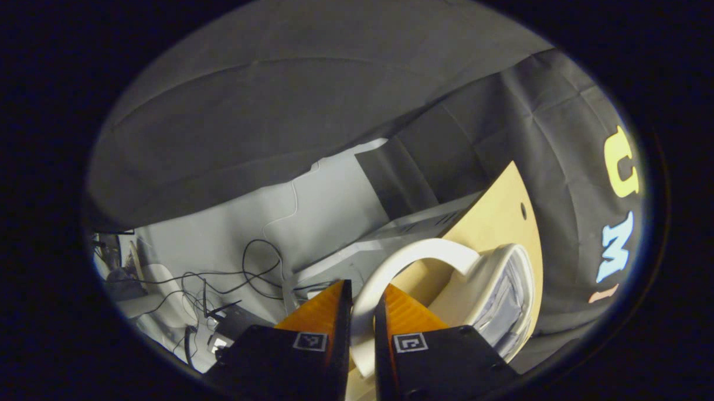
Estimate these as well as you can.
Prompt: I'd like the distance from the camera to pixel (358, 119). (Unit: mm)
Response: 689

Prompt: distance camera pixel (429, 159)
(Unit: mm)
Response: 1095

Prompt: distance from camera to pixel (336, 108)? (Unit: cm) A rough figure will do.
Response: 56

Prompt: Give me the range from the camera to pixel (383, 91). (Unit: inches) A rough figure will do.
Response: 22

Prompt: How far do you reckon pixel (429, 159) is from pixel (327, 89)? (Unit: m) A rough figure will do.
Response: 0.85

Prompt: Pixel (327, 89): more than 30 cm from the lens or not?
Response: Yes.

